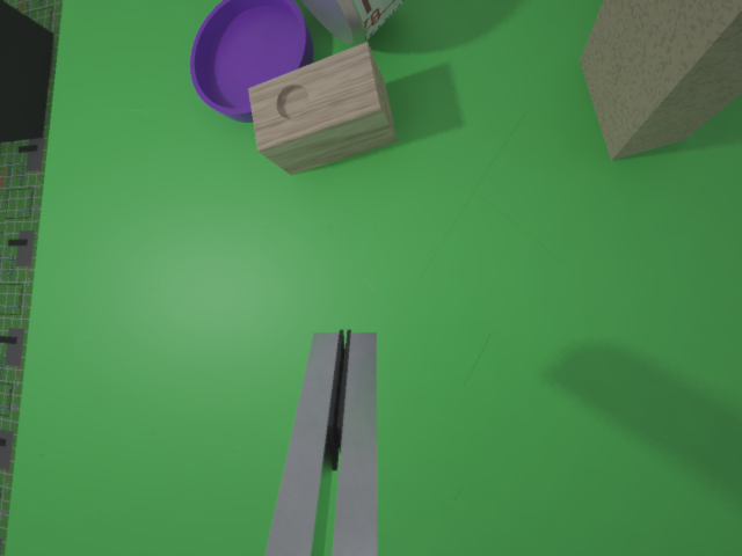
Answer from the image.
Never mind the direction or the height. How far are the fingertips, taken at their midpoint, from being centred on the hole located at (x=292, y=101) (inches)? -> 5
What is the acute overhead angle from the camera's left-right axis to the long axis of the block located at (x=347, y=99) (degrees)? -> 11
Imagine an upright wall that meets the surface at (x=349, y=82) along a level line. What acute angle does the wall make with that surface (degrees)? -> 90
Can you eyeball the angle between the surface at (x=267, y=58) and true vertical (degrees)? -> 90
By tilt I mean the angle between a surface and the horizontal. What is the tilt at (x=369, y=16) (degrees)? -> 81
